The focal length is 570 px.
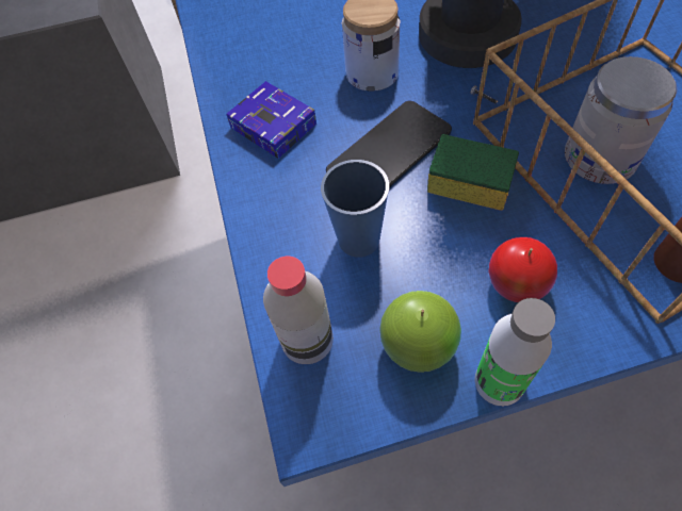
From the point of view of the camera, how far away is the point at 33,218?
5.225 ft

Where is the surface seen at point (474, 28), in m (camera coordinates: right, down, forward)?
(0.172, -0.292, 0.735)

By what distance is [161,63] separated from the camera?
1878 millimetres

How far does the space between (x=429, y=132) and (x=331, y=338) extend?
0.290 m

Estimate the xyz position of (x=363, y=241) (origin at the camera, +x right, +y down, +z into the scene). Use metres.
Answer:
(0.024, -0.015, 0.591)

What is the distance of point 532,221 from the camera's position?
2.076 ft

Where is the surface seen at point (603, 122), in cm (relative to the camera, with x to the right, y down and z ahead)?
(26.8, -13.5, 57.9)

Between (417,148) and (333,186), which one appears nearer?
(333,186)

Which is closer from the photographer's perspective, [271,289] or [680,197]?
[271,289]

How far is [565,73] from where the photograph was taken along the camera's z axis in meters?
0.721

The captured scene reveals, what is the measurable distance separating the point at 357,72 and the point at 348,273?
0.272m

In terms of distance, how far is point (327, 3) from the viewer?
848mm

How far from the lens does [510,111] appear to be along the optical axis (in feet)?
2.053

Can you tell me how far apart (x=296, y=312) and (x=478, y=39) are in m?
0.468

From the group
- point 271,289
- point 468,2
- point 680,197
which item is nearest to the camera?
point 271,289

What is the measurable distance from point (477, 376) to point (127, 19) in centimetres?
136.7

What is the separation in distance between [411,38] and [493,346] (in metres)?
0.508

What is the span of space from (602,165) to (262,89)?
16.36 inches

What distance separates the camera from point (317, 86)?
76.2cm

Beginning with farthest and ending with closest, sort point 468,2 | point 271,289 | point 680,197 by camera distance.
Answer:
point 468,2
point 680,197
point 271,289

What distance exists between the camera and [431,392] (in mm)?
545

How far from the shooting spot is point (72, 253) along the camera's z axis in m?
1.525
